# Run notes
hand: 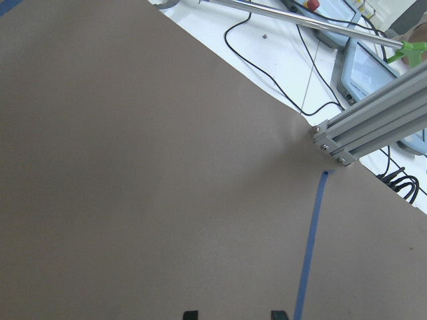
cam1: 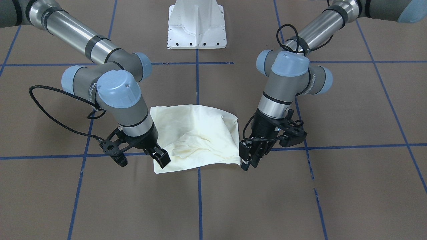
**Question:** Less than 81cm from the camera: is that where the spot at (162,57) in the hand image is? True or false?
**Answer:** True.

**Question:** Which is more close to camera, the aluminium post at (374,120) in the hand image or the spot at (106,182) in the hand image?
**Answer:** The spot at (106,182) in the hand image.

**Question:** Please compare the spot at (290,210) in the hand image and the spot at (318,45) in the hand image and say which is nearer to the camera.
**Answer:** The spot at (290,210) in the hand image.

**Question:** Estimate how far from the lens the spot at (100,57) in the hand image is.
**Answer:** ~32.0cm.

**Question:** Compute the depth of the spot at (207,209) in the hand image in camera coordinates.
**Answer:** ~31.4cm.

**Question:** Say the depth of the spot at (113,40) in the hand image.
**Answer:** ~33.6cm.

